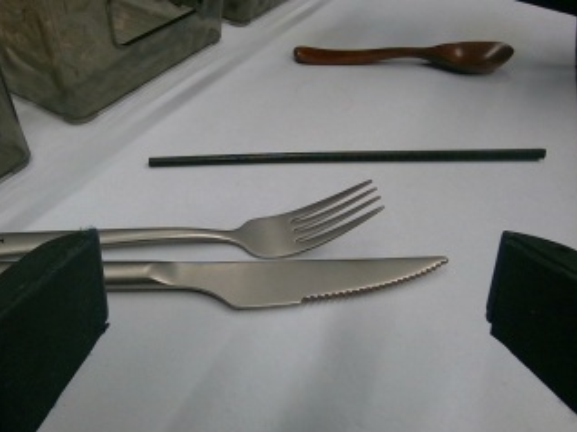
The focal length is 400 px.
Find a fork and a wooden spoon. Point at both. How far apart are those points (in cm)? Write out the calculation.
Fork: pixel (276, 236), depth ~ 17.8 cm
Wooden spoon: pixel (470, 57), depth ~ 30.7 cm
Gap in the image plane ~ 20.7 cm
Depth gap = 30.7 - 17.8 = 12.9 cm
Distance = sqrt(gap in the image plane**2 + depth gap**2) = sqrt(20.7**2 + 12.9**2) = 24.4 cm
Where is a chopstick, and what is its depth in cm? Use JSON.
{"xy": [514, 155], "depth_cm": 24.2}
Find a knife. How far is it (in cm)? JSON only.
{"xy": [271, 284], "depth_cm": 16.0}
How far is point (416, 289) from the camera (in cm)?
17.0
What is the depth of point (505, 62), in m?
0.339
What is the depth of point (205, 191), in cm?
19.5
